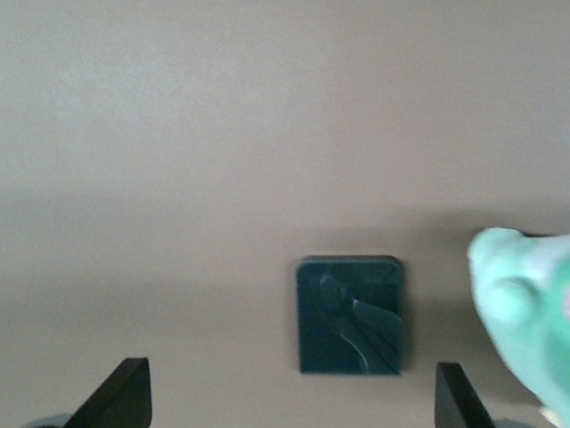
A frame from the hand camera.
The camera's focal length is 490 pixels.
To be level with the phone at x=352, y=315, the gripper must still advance 18 cm.
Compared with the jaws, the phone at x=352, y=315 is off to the right.
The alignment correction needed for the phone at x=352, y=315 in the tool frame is 3 cm right and 4 cm down.
